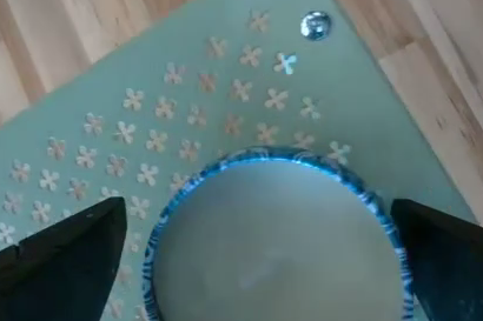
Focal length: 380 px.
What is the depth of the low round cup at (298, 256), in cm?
10.2
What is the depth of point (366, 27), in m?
0.257
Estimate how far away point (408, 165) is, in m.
0.109
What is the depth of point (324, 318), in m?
0.108
